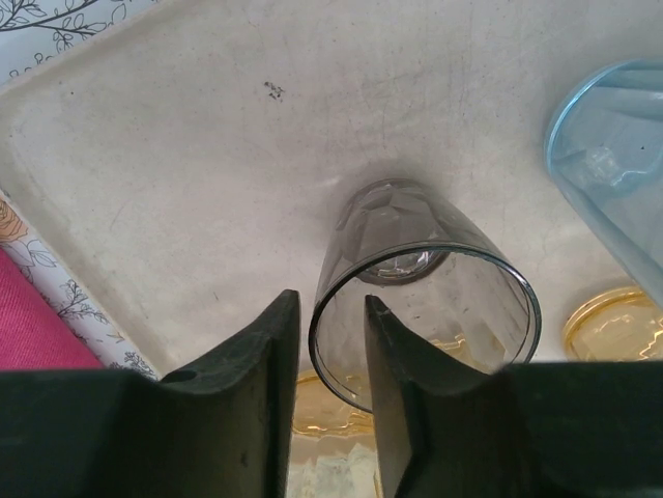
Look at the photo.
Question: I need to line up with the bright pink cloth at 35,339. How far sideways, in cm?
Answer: Roughly 15.3 cm to the left for the bright pink cloth at 35,339.

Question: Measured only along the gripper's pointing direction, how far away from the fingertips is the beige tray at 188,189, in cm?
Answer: 5.9 cm ahead.

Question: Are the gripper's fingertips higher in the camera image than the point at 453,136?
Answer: No.

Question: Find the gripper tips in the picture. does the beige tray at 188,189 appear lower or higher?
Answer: The beige tray at 188,189 is higher in the picture.

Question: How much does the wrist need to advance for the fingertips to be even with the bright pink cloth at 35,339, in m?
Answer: About 0.015 m, forward only.

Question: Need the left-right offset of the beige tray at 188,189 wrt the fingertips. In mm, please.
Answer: It's 66 mm to the left.

